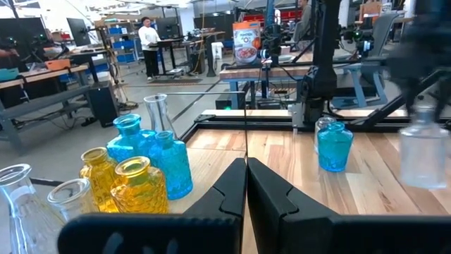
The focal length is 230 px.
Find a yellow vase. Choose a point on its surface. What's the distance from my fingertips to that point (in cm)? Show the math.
Where the fingertips would meet: pixel (248, 169), depth ~ 11.0 cm
Yellow vase: pixel (138, 190), depth ~ 29.7 cm
Forward = object depth - fingertip depth = 29.7 - 11.0 = 18.7 cm
Right of the fingertips ~ -12.5 cm
Down from the fingertips ~ 6.0 cm
Straight-line distance = sqrt(forward**2 + right**2 + down**2) = sqrt(18.7**2 + (-12.5)**2 + 6.0**2) = 23.3 cm
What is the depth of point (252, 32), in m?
1.724
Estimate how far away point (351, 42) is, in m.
1.856
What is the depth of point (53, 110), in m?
3.750
